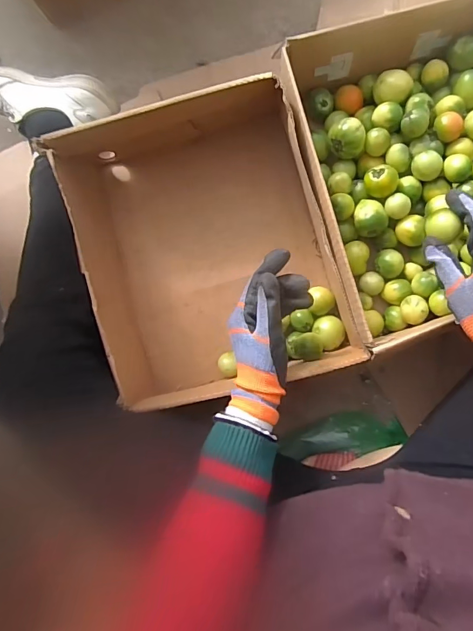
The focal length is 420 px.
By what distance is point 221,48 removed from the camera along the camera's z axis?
68.7 centimetres

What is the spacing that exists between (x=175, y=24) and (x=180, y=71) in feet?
0.254

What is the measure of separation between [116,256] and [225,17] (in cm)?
46.5

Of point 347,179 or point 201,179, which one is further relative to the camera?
point 201,179

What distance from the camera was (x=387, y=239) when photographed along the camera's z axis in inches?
19.11

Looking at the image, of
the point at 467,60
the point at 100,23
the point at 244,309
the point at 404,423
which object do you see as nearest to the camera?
the point at 244,309

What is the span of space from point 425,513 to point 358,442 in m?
0.205

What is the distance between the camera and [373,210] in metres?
0.463

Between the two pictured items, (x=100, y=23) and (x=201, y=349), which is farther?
(x=100, y=23)

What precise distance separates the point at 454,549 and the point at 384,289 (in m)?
0.299

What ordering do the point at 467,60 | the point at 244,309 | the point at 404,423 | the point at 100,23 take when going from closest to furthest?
1. the point at 244,309
2. the point at 467,60
3. the point at 404,423
4. the point at 100,23

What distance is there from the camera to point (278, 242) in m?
0.557

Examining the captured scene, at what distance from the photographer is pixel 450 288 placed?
0.354 meters

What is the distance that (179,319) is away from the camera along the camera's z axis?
22.29 inches

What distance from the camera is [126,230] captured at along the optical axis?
1.903ft

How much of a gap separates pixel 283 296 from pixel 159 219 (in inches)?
9.60

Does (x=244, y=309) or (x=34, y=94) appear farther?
(x=34, y=94)

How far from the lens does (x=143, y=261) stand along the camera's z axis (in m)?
0.576

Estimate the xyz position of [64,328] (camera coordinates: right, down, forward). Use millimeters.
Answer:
(-176, 11, 477)

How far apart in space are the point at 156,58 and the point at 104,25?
8.6 centimetres

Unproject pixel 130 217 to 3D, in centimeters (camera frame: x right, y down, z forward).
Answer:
(-13.6, -13.6, 58.2)

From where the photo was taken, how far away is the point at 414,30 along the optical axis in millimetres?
471

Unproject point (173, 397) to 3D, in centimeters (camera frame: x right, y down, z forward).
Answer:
(-6.2, 8.6, 46.9)
